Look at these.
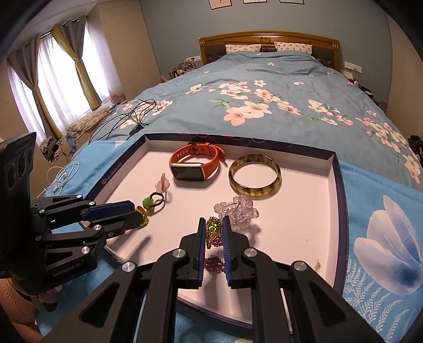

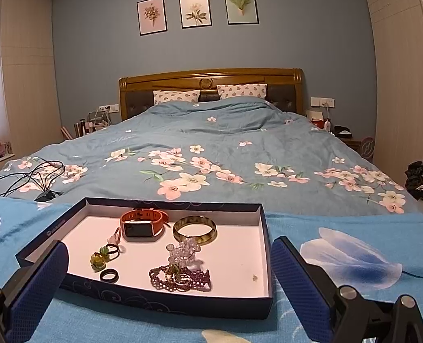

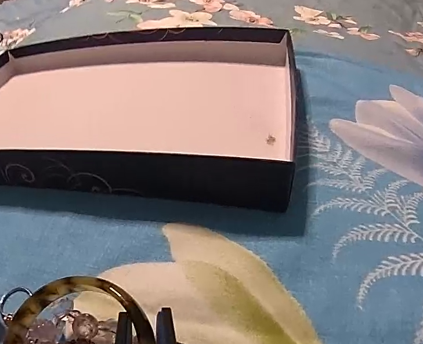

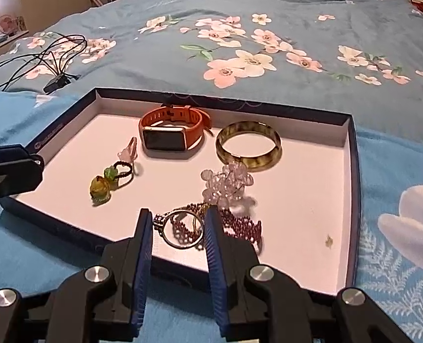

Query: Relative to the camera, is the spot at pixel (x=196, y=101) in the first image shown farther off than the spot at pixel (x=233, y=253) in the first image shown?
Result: Yes.
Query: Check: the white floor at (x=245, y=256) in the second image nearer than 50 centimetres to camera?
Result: Yes.
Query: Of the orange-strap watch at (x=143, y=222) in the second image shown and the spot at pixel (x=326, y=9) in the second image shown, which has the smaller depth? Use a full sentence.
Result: Checking the orange-strap watch at (x=143, y=222) in the second image shown against the spot at pixel (x=326, y=9) in the second image shown, the one with less depth is the orange-strap watch at (x=143, y=222) in the second image shown.
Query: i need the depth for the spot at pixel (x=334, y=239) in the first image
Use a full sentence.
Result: The depth of the spot at pixel (x=334, y=239) in the first image is 11.0 centimetres.
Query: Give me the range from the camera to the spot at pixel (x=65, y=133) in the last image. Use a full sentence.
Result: The camera is separated from the spot at pixel (x=65, y=133) in the last image by 31.2 centimetres.
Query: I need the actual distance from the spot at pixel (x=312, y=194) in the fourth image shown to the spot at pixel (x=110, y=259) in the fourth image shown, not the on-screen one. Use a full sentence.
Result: The distance separating the spot at pixel (x=312, y=194) in the fourth image shown and the spot at pixel (x=110, y=259) in the fourth image shown is roughly 19.1 centimetres.
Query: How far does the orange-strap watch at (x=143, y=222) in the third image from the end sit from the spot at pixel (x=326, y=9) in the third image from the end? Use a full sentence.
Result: Taking depth into account, the spot at pixel (x=326, y=9) in the third image from the end and the orange-strap watch at (x=143, y=222) in the third image from the end are 259.2 centimetres apart.
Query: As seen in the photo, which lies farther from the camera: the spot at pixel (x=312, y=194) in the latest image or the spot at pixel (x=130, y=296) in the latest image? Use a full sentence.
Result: Comparing the spot at pixel (x=130, y=296) in the latest image and the spot at pixel (x=312, y=194) in the latest image, the more distant object is the spot at pixel (x=312, y=194) in the latest image.
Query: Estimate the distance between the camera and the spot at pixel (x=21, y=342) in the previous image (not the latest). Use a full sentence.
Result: The spot at pixel (x=21, y=342) in the previous image (not the latest) lies at roughly 11.1 centimetres from the camera.
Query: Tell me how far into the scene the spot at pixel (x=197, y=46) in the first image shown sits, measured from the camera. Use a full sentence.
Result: By my estimate, the spot at pixel (x=197, y=46) in the first image shown is 171.6 centimetres from the camera.
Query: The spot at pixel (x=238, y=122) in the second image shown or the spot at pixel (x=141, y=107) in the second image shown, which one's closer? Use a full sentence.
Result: The nearer to the camera, of the spot at pixel (x=141, y=107) in the second image shown and the spot at pixel (x=238, y=122) in the second image shown, is the spot at pixel (x=238, y=122) in the second image shown.
